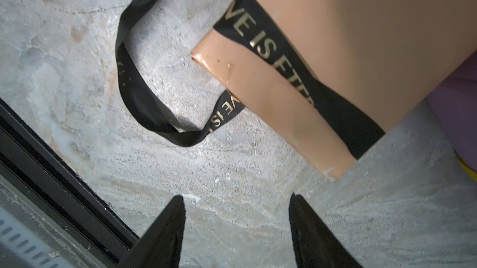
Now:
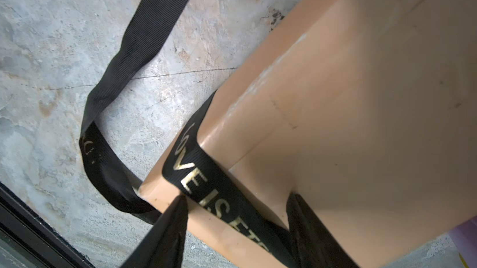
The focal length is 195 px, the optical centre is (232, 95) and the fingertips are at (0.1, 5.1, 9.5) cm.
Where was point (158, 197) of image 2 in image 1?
[209, 53]
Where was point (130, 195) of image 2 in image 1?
[159, 119]
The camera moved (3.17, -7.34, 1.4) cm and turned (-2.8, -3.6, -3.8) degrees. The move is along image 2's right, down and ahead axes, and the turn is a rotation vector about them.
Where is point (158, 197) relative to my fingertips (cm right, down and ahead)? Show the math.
Same point in image 1: (209, 53)
Lens distortion: small
Corrected for the turn = (209, 53) rotated by (2.8, 3.6, 3.8) degrees = (224, 42)
Parallax in y = 42 - 197 = -155 px
Pixels from centre = 42 - 95 = -53 px
Depth = (focal length * move down - pixels from centre * move ahead) / parallax = (195 * (-7.34) - (-53) * 1.4) / (-155) = (-1431.3 - (-74.2)) / (-155) = -1357.1 / (-155) = 8.8 cm
Right of the camera ~ -3.3 cm
Down from the camera ~ 4.3 cm
From the fingertips = (right, down, depth) - fingertips = (-3.3, 4.3, 8.8) - (0.1, 5.1, 9.5) = (-3.4, -0.8, -0.7) cm
Between the fingers? maybe
